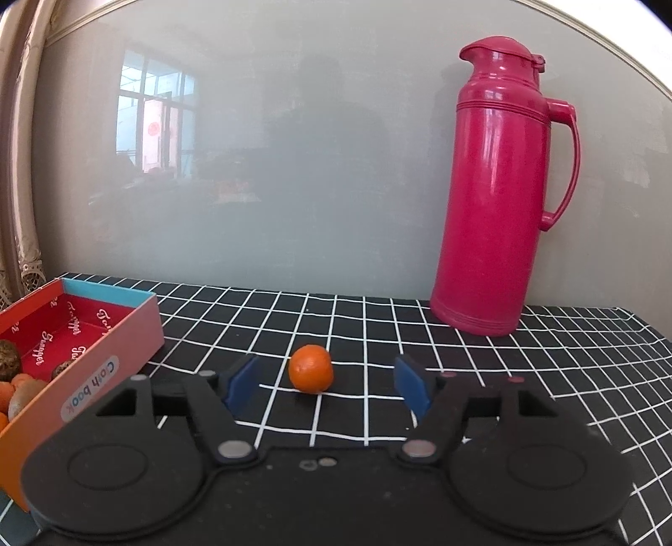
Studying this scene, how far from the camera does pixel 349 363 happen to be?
306 mm

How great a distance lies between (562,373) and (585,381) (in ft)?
0.113

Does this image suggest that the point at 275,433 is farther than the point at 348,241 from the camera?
No

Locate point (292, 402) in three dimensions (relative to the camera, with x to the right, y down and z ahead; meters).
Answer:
(-0.030, 0.098, 0.248)

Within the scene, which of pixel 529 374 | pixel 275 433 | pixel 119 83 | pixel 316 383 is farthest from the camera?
pixel 119 83

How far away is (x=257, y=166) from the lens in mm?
431

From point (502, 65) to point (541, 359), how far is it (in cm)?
36.6

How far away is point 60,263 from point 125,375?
522 mm

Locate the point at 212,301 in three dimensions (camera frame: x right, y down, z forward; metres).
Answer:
(-0.160, 0.022, 0.411)

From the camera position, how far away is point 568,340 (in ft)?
1.141

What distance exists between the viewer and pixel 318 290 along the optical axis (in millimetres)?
490

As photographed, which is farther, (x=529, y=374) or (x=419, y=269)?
(x=419, y=269)

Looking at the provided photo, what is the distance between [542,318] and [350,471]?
0.488m

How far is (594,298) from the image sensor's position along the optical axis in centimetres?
46.0

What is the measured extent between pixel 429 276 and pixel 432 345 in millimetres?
157

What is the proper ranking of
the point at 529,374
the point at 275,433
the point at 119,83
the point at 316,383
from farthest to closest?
the point at 119,83
the point at 529,374
the point at 316,383
the point at 275,433

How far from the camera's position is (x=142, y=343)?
0.851 ft

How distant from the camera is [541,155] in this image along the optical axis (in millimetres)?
286

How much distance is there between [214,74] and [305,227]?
29.1cm

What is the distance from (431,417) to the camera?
6.7 cm

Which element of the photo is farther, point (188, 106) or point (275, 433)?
point (188, 106)

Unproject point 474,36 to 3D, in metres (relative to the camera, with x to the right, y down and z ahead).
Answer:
(0.227, -0.386, 0.328)

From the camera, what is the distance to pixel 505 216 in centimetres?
32.1
